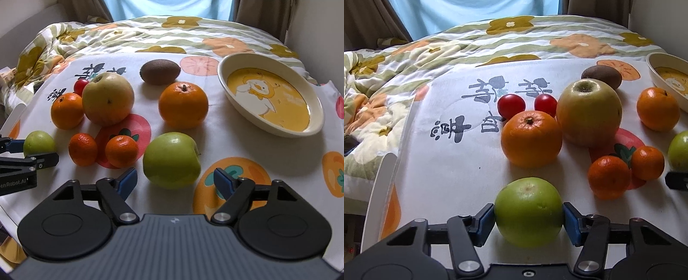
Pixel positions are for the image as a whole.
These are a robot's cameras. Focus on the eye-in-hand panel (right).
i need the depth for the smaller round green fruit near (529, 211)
0.118 meters
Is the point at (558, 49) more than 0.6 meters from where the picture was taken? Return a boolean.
true
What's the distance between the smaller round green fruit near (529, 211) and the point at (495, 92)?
0.215 meters
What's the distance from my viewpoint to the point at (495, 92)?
0.296 meters
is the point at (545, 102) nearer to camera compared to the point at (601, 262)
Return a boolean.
false
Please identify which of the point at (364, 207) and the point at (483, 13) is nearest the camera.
the point at (364, 207)
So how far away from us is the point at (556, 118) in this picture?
0.234 meters
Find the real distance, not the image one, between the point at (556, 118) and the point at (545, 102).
0.022 meters
